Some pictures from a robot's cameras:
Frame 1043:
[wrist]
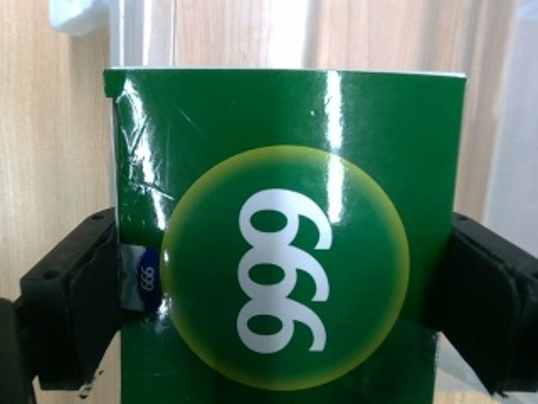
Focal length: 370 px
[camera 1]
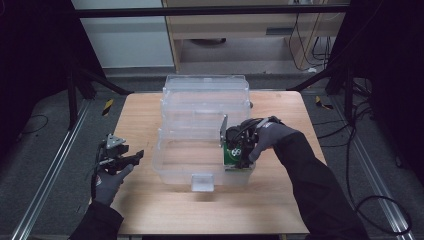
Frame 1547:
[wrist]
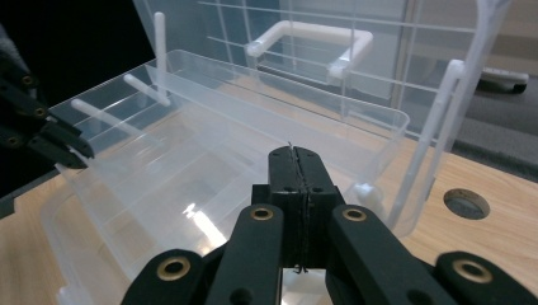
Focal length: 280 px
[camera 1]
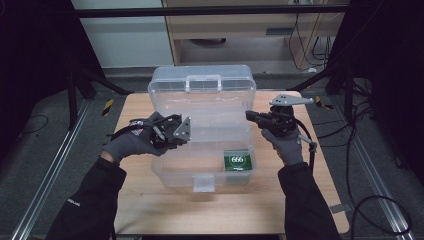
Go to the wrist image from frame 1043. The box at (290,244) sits 3.1 in from the camera.
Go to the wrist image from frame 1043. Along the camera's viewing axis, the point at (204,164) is 3.0 in out.
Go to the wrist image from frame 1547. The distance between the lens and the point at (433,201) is 14.0 in.
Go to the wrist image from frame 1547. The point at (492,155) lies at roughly 46.6 in from the camera.
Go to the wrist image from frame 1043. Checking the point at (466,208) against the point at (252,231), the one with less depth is the point at (252,231).
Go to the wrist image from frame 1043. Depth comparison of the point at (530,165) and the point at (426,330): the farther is the point at (530,165).
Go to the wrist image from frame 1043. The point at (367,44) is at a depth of 8.5 in.
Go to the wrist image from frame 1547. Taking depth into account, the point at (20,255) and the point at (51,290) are 3.6 in apart.
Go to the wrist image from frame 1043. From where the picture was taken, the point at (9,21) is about 7.3 in away.
